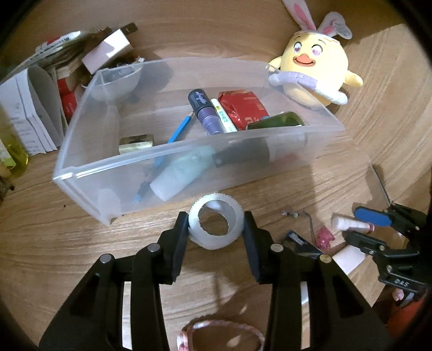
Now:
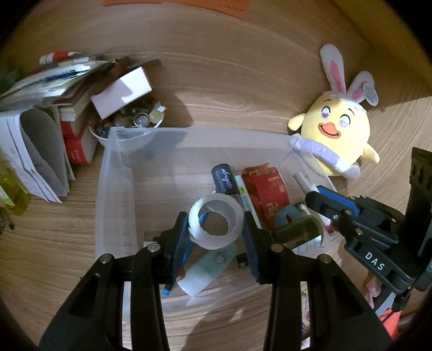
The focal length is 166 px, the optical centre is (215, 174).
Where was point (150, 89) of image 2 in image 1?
[128, 43]
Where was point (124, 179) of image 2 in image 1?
[109, 112]
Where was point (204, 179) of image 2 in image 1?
[182, 108]
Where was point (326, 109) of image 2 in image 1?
[297, 44]
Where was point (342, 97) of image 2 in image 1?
[311, 32]
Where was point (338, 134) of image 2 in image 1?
[313, 62]
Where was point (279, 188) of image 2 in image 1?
[256, 107]
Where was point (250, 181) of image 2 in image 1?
[226, 101]
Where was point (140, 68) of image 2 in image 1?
[119, 30]
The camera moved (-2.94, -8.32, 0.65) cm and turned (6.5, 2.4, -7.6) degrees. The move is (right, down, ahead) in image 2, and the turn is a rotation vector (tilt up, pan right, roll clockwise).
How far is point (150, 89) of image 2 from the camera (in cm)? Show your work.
In image 1: (128, 43)
Lens distortion: too large to triangulate
Depth by eye ≈ 16.3 cm
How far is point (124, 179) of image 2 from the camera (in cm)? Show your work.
In image 1: (109, 112)
Lens distortion: too large to triangulate
Depth by eye ≈ 16.7 cm
